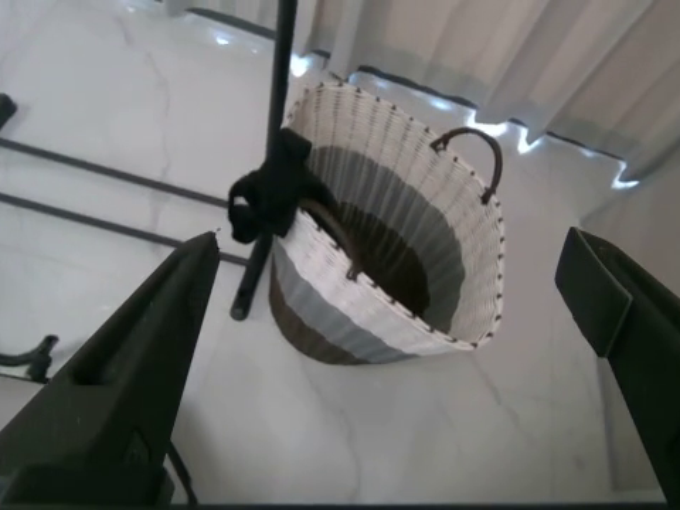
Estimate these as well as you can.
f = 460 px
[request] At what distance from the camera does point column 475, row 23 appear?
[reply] 128.0 cm.
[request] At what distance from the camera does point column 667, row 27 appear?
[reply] 117.5 cm.
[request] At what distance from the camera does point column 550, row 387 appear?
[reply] 112.2 cm.
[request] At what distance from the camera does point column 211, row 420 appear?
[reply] 94.7 cm.
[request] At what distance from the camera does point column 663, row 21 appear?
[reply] 116.5 cm.
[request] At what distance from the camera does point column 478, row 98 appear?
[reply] 148.1 cm.
